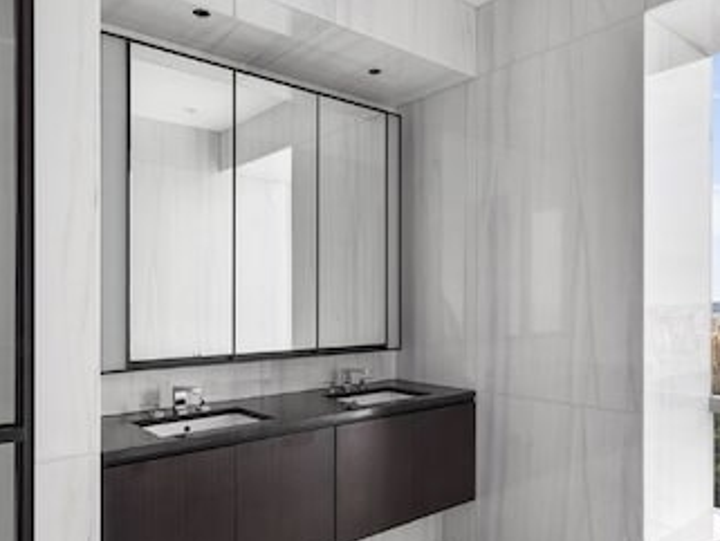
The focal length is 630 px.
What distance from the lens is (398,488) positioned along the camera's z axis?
2.69m

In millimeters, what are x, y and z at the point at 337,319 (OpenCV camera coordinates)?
(-107, 251, 3073)

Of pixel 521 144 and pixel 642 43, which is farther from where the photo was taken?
pixel 521 144

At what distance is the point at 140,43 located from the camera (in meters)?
2.45

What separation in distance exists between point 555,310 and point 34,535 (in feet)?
6.86

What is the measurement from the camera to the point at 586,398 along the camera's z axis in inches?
101

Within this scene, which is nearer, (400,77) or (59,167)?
(59,167)

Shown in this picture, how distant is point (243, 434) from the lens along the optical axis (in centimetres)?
220

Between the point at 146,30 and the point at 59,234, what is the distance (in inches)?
43.1

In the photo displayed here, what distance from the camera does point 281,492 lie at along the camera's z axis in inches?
89.9

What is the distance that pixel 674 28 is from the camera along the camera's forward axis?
252 cm

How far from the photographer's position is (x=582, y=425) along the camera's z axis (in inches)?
102

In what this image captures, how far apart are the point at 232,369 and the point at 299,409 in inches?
15.1

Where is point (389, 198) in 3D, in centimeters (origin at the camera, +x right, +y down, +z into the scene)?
(16, -37, 334)

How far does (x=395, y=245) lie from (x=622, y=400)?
1405mm

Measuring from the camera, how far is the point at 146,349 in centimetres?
241

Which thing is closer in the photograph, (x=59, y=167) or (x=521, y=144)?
(x=59, y=167)

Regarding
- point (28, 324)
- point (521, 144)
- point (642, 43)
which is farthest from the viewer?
point (521, 144)

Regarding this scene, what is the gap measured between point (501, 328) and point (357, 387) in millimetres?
745

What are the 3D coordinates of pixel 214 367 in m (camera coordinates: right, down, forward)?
(-0.62, 0.42, 2.68)

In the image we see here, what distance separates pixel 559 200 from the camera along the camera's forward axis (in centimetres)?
273

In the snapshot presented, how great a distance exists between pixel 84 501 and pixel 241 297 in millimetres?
1101

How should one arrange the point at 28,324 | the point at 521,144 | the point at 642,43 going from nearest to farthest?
the point at 28,324 → the point at 642,43 → the point at 521,144
